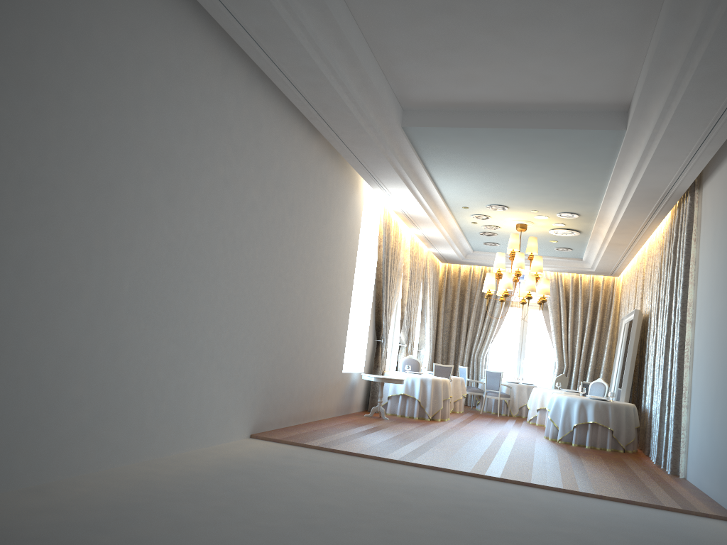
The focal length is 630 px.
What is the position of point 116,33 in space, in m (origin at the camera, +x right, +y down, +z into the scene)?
(-1.93, -1.86, 4.91)

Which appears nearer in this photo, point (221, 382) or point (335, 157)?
point (221, 382)

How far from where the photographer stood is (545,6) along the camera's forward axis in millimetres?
5863

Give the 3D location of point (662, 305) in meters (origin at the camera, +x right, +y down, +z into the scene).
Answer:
(5.06, 0.56, 10.66)

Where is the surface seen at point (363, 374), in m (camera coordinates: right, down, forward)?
(-0.01, 1.91, 11.78)

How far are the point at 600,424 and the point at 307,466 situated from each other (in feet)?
21.6

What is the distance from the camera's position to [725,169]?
7.95 meters

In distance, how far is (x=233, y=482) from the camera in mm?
5319

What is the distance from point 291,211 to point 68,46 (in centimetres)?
420

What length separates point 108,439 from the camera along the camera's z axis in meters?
5.22

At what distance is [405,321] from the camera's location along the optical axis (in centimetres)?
1499

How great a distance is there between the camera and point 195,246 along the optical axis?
625cm

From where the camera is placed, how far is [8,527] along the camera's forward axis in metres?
3.58

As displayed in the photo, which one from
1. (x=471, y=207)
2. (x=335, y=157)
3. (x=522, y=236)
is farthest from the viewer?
(x=522, y=236)

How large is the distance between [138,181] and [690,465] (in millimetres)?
7771

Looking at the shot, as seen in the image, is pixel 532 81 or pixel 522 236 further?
pixel 522 236

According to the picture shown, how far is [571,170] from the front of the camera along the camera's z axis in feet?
31.8

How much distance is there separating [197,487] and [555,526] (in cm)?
293

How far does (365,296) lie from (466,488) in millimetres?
6671

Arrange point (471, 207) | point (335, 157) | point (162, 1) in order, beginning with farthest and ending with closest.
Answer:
1. point (471, 207)
2. point (335, 157)
3. point (162, 1)

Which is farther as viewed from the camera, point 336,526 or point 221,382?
point 221,382

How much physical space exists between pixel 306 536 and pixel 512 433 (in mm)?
8535

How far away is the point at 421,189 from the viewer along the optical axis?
1141 centimetres
